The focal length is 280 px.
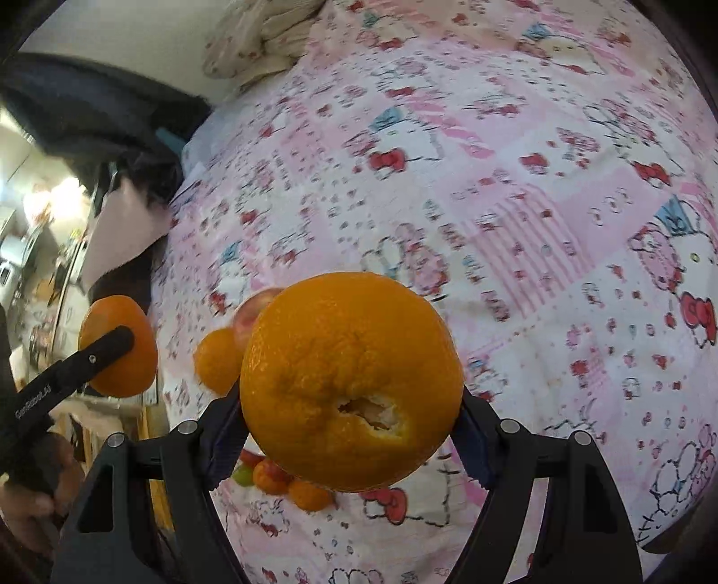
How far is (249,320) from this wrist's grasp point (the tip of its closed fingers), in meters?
0.168

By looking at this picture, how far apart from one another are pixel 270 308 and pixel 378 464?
5.9 centimetres

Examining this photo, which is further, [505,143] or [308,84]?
[308,84]

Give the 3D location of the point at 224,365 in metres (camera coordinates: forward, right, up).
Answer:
(0.277, -0.136, -0.074)

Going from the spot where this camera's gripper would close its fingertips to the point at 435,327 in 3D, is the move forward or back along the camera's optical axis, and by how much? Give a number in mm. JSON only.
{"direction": "back", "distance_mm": 45}

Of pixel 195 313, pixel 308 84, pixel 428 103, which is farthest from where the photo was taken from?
pixel 308 84

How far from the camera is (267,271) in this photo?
37.1cm

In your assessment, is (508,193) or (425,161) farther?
(425,161)

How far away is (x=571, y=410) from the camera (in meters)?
0.137

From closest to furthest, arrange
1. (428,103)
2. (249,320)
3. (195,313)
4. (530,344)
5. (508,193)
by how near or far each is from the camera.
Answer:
(530,344), (508,193), (249,320), (428,103), (195,313)

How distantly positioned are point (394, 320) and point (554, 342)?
0.542 ft

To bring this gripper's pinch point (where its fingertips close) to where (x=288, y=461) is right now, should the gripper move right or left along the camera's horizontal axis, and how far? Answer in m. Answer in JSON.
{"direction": "left", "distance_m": 0.019}

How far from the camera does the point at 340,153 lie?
0.350 metres

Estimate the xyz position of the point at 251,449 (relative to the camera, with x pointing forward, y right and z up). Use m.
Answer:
(0.268, -0.109, -0.171)

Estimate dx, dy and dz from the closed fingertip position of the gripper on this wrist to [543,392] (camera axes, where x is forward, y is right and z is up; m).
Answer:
(0.029, 0.143, -0.033)

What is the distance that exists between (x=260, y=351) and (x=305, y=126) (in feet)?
1.545

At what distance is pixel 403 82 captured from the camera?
32.9 centimetres

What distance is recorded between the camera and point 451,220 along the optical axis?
236 millimetres

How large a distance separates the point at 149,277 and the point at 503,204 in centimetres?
68.8

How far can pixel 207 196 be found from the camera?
0.550 meters

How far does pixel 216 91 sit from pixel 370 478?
161.3 cm

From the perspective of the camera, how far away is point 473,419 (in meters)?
0.078

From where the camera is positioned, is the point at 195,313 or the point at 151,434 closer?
the point at 195,313

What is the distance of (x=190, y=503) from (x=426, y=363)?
74 millimetres

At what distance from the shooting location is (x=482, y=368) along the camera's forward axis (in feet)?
0.643

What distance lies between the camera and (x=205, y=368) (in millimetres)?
276

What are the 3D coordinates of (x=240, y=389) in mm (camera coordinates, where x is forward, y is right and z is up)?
(82, -35, -29)
